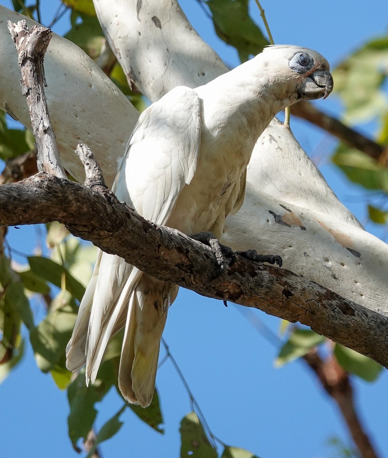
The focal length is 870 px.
What is the Euclidean distance between the eucalyptus leaf at (81,408) and the white cockatoo at (184,197)?
9.2 inches
From the camera, how far is the white cockatoo at (184,197)?
29.4 inches
Checking: how far is the eucalyptus leaf at (81,408) from my camera right now?
32.5 inches
